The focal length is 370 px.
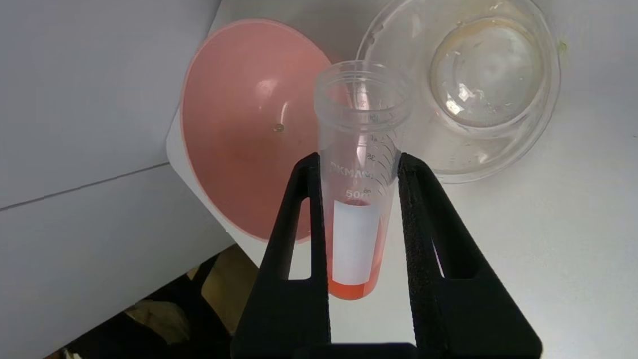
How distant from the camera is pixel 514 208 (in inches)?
9.58

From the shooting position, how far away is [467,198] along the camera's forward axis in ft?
0.850

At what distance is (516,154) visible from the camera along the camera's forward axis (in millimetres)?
230

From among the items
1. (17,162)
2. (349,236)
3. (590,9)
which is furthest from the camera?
(17,162)

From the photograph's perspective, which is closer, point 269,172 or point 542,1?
point 542,1

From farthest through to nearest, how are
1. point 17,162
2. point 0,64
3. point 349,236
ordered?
point 17,162 > point 0,64 > point 349,236

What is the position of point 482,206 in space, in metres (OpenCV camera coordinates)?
(0.116, 0.019, 0.254)

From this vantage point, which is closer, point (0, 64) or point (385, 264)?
point (0, 64)

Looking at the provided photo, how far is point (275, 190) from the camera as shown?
0.306 m

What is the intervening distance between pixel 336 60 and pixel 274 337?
0.809 feet

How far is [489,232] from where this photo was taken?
25.7 cm

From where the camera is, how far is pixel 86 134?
32.1cm

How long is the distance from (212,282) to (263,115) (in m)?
0.951

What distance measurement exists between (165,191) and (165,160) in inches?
2.71

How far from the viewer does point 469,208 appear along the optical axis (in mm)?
260

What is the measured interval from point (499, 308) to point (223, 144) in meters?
0.263

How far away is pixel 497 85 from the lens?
227 mm

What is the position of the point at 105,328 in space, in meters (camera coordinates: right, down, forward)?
(-0.462, 0.323, 0.801)

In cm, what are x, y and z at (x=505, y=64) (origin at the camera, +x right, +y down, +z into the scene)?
(11.5, -7.1, 22.2)

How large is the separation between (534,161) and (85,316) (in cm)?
66.2

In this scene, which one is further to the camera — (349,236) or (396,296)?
(396,296)

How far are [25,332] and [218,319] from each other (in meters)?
0.633

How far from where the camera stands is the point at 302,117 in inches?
11.91
